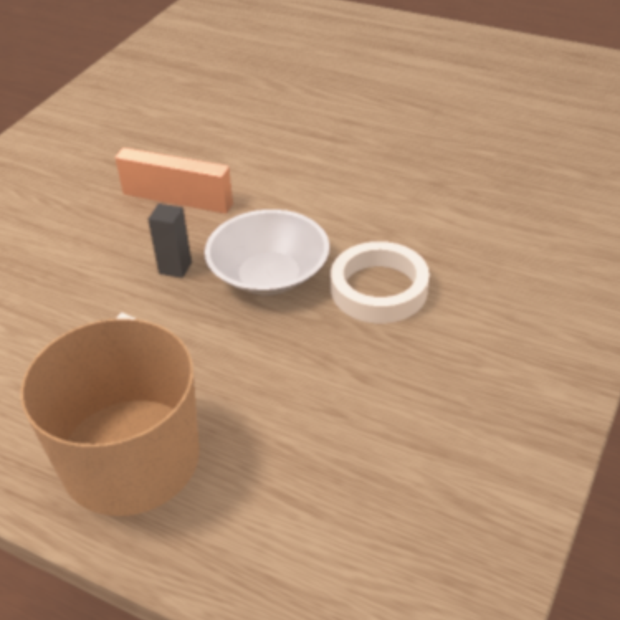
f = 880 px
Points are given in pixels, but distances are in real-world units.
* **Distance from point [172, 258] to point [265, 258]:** 4.0 in
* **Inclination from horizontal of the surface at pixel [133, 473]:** 86°
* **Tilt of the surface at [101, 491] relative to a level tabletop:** 86°
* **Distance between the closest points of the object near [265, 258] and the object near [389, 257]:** 0.5 in
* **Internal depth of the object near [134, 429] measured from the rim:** 3.9 in
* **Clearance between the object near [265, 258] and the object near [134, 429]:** 5.5 in
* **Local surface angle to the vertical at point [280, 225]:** 39°
